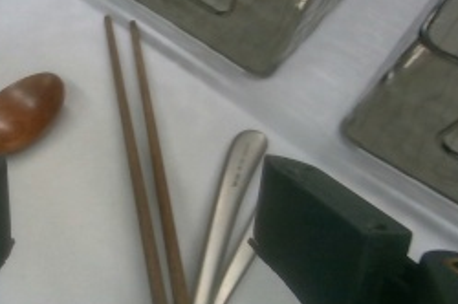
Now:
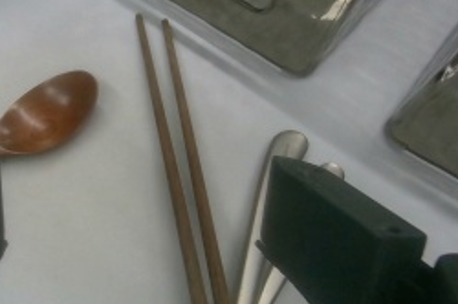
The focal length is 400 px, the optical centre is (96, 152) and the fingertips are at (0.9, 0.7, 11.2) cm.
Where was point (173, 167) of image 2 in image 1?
[136, 167]
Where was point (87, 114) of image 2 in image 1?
[54, 115]
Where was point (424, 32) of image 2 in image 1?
[379, 33]
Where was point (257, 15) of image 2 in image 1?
[219, 18]
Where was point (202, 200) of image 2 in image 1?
[164, 199]
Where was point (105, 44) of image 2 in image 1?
[74, 46]
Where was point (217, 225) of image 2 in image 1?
[178, 223]
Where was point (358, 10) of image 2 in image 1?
[314, 12]
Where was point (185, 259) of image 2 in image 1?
[147, 255]
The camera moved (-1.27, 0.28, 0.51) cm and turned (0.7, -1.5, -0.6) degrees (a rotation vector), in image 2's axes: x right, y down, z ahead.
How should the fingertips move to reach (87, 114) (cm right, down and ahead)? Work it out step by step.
Match in image 1: (54, 115)
Lens distortion: small
Corrected for the turn = (54, 115) rotated by (-0.7, 1.5, 0.6) degrees = (65, 120)
Shift in x = 65 - 87 = -22 px
Pixels from centre = 65 - 96 = -31 px
Depth = (focal length · move right - pixels from centre · move ahead) / shift = (400 · (-1.27) - (-31) · 0.51) / (-22) = (-508 - (-15.81)) / (-22) = -492.19 / (-22) = 22.4 cm
Right of the camera = (x - centre x) · depth / focal length = (87 - 96) · 22.4 / 400 = -0.5 cm
Down from the camera = (y - centre y) · depth / focal length = (114 - 152) · 22.4 / 400 = -2.1 cm
From the fingertips = (right, down, depth) - fingertips = (-0.5, -2.1, 22.4) - (0.9, 0.7, 11.2) = (-1.4, -2.8, 11.2) cm
If I closed now, would that point be between the fingertips? no
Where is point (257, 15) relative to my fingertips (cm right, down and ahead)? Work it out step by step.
Match in image 1: (219, 18)
Lens distortion: small
Corrected for the turn = (219, 18) rotated by (-0.7, 1.5, 0.6) degrees = (231, 24)
Shift in x = 231 - 257 = -26 px
Pixels from centre = 231 - 96 = 135 px
Depth = (focal length · move right - pixels from centre · move ahead) / shift = (400 · (-1.27) - 135 · 0.51) / (-26) = (-508 - 68.85) / (-26) = -576.85 / (-26) = 22.2 cm
Right of the camera = (x - centre x) · depth / focal length = (257 - 96) · 22.2 / 400 = 8.9 cm
Down from the camera = (y - centre y) · depth / focal length = (15 - 152) · 22.2 / 400 = -7.6 cm
From the fingertips = (right, down, depth) - fingertips = (8.9, -7.6, 22.2) - (0.9, 0.7, 11.2) = (8.0, -8.3, 11.0) cm
If I closed now, would that point be between the fingertips? no
